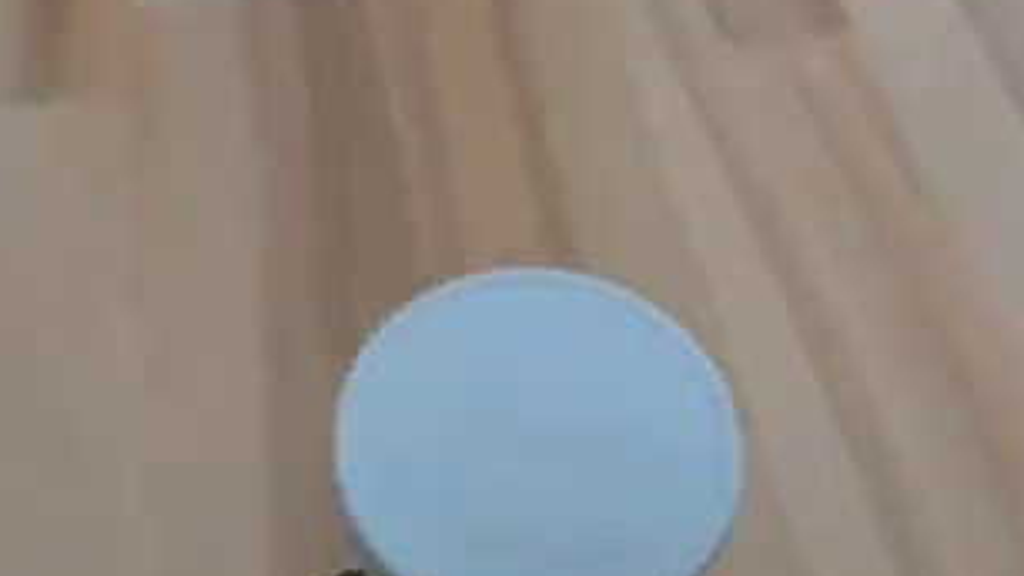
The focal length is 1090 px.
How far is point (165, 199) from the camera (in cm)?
18.9
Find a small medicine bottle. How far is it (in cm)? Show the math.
Position in the image: (537, 473)
Edges: (358, 548), (741, 438)
Apparent size = √((741 − 358)² + (548 − 438)²) = 398 px
Physical size ≈ 2.5 cm
Depth = focal length × physical size / apparent size = 1090 × 2.5 / 398 = 6.8 cm
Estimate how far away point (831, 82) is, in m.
0.20
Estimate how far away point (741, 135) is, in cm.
19.5
